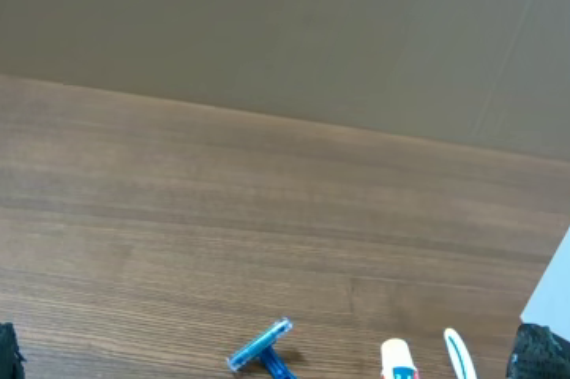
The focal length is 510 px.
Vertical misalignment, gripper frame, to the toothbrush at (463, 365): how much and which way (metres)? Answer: Down by 0.173 m
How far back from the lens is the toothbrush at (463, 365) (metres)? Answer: Roughly 0.311 m
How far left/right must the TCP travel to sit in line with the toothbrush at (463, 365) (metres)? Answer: Right by 0.120 m
